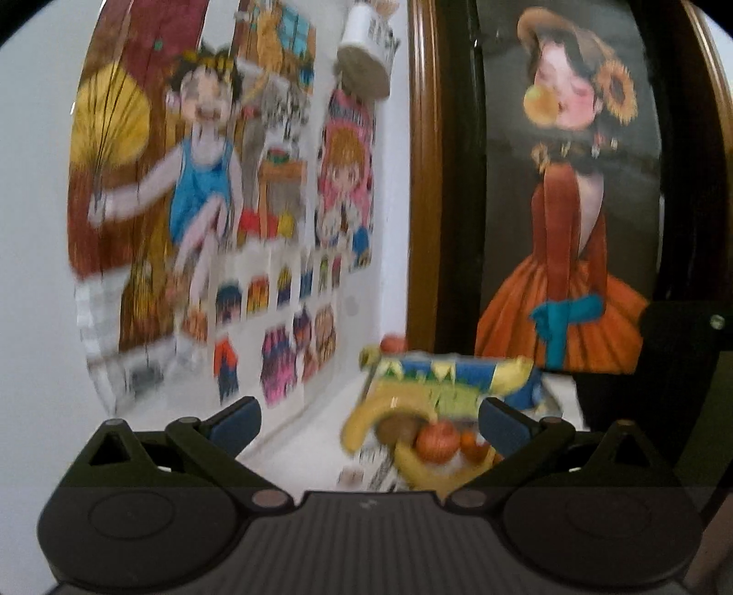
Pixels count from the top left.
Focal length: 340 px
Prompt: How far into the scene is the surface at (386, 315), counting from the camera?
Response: It's 89.6 cm away.

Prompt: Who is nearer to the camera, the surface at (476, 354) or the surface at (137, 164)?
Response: The nearer one is the surface at (137, 164).

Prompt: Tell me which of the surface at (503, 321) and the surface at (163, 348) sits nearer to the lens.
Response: The surface at (163, 348), by the look of it.

